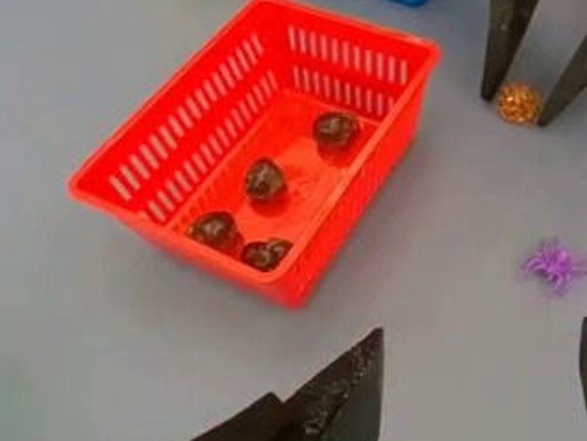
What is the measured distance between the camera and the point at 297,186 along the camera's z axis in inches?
13.08

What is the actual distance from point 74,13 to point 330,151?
239 millimetres

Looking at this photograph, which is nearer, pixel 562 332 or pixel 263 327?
pixel 562 332

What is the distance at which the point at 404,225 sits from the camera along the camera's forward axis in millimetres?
309

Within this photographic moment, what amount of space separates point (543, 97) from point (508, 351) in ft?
0.55

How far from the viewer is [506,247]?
0.948ft

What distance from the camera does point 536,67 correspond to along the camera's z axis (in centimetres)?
35.8

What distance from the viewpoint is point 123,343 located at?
0.30 metres

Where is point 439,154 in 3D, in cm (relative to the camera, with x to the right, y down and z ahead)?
(8.3, -3.7, 33.2)

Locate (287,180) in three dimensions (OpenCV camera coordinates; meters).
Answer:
(-0.002, -0.022, 0.336)

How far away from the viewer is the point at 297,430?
0.218ft

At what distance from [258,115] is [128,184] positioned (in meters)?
0.09

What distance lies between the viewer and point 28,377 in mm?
301

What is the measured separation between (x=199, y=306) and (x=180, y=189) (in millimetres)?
65

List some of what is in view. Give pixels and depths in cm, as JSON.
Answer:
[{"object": "red basket", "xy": [263, 145], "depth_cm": 35.3}]

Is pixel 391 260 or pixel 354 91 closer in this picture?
pixel 391 260

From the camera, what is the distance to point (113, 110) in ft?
1.31

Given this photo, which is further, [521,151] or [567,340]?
[521,151]
